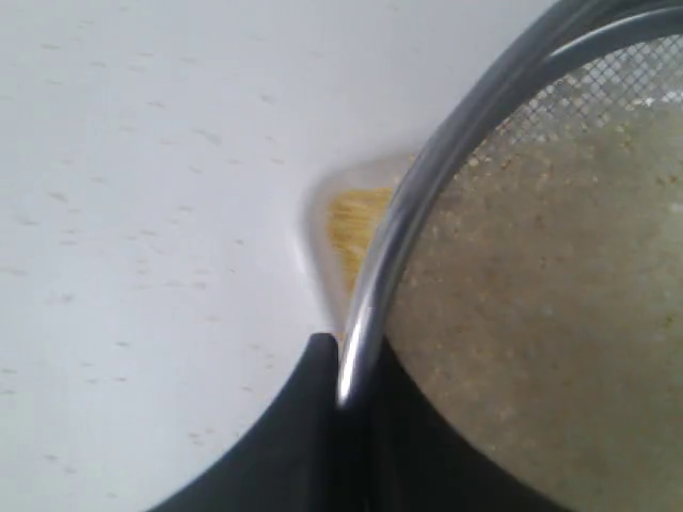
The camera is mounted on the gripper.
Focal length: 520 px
Checking: how far is point column 34, row 478 from my camera right now?
=> 20.2 cm
How far is point column 121, row 17 located from point column 36, row 304?
=> 11.6 cm
Checking: how far is point column 36, row 304 from my camera right now?
=> 20.4 cm
